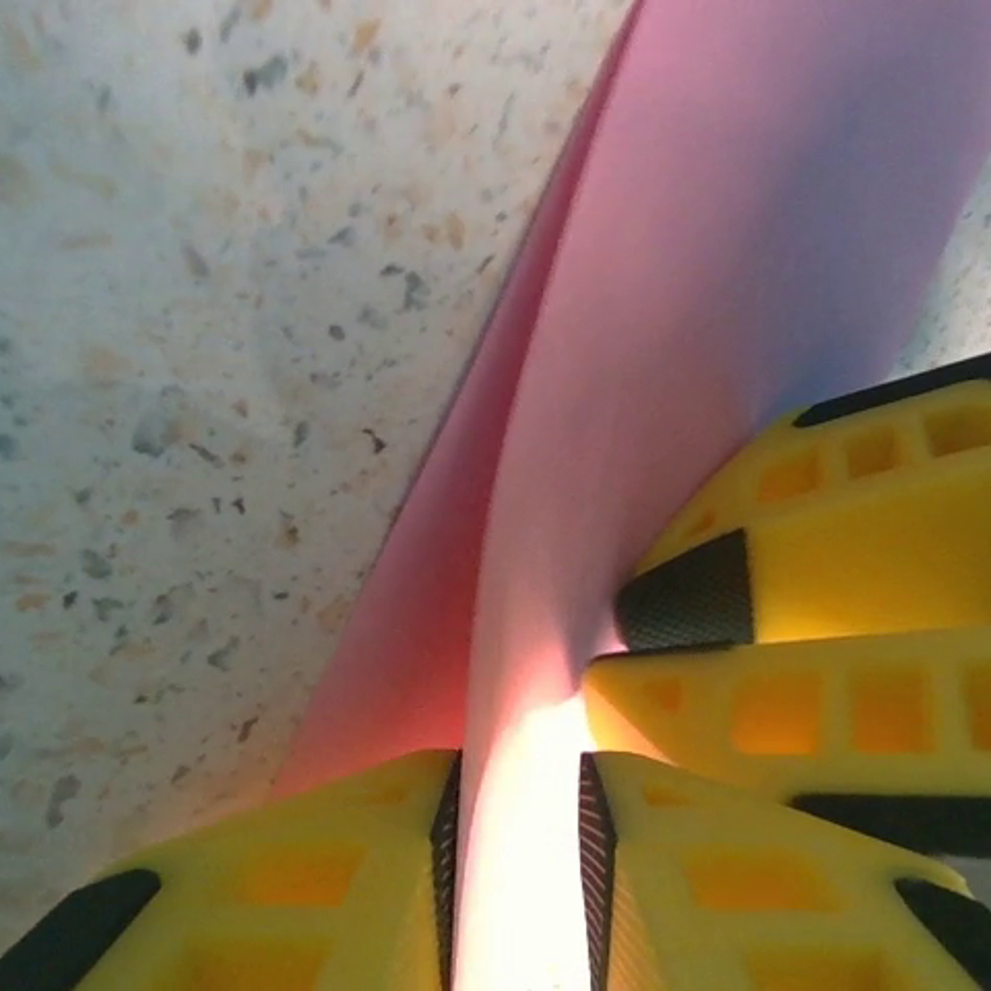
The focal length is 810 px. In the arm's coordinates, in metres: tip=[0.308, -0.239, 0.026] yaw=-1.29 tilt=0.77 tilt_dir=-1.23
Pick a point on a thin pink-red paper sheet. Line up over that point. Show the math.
Thin pink-red paper sheet: pixel (758, 186)
Where the gripper would land: (457, 736)
Error right in the picture ≈ 0.056 m
Error up in the picture ≈ 0.062 m
Picture right, in the arm's axes = (cos(yaw), sin(yaw)) = (cos(-1.29), sin(-1.29)) = (0.277, -0.961)
Picture up, in the arm's axes = (-sin(yaw), cos(yaw)) = (0.961, 0.277)
Move = error right · picture right + error up · picture up = 0.056 · (0.277, -0.961) + 0.062 · (0.961, 0.277) = (0.075, -0.037) m
New position = tip + move = (0.308, -0.239) + (0.075, -0.037) = (0.383, -0.276) m
Length of the move = √(0.075² + (-0.037)²) = 0.084 m
Lined up before the move (within 0.02 m)? 0.084 ≥ 0.02, so no
